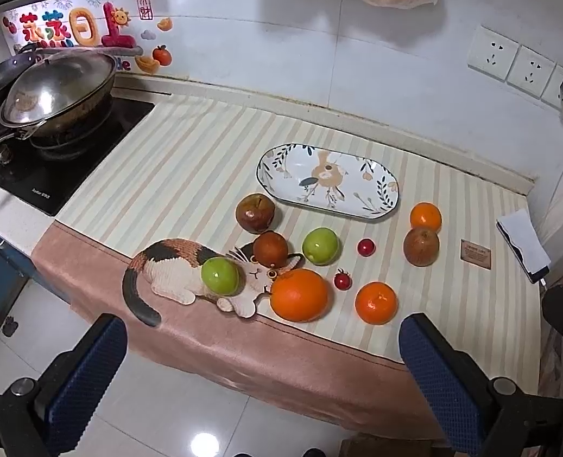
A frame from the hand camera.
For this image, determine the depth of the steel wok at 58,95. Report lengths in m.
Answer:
It's roughly 0.553 m from the lens.
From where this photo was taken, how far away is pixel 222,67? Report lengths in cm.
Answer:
73.3 cm.
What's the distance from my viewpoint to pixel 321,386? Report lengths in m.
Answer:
0.437 m, roughly.
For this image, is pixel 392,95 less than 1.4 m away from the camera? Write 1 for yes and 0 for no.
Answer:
1
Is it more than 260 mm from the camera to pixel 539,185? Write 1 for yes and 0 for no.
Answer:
1
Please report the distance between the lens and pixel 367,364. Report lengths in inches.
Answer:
It's about 18.0 in away.
